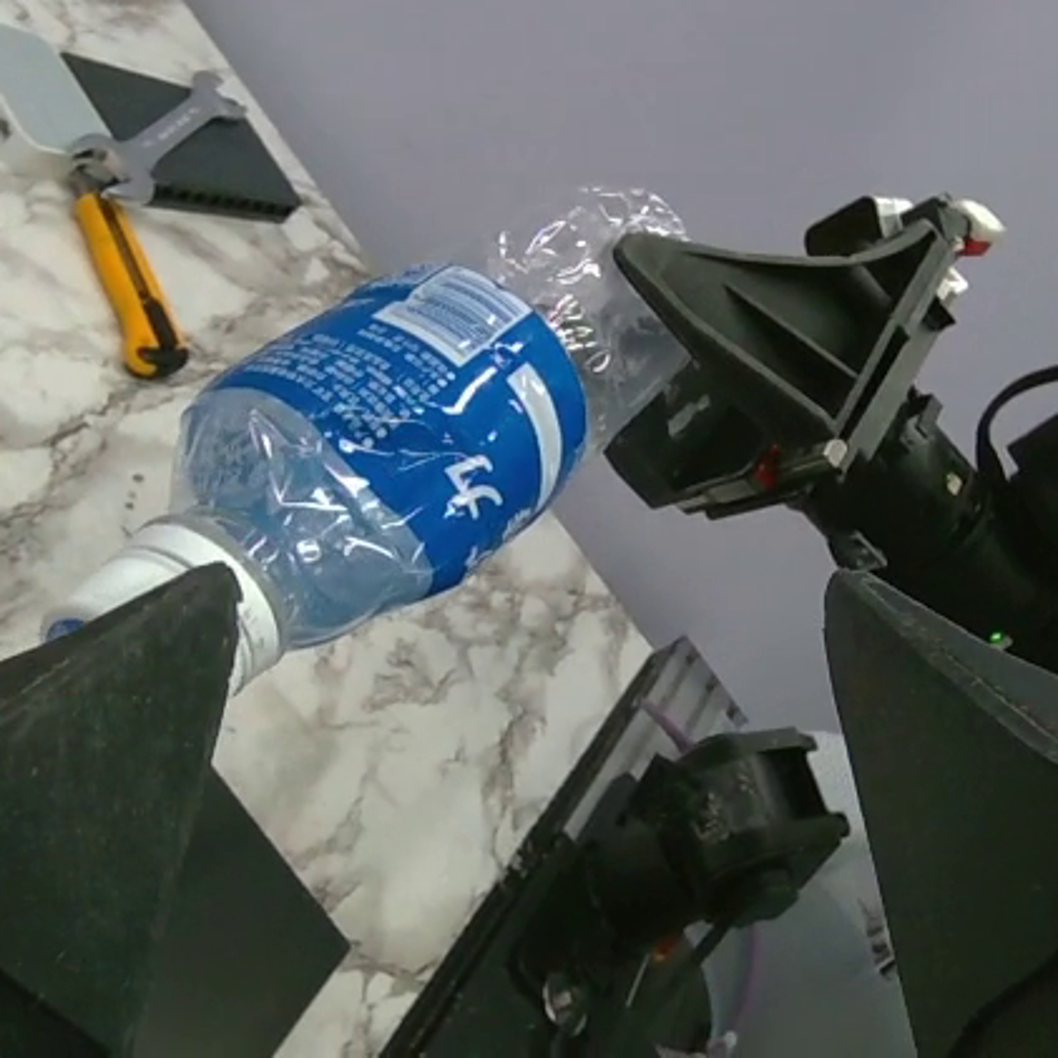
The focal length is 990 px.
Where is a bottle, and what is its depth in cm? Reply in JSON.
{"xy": [368, 456], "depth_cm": 18.5}
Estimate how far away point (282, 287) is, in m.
0.69
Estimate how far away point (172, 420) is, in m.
0.53
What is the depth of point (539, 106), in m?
0.80
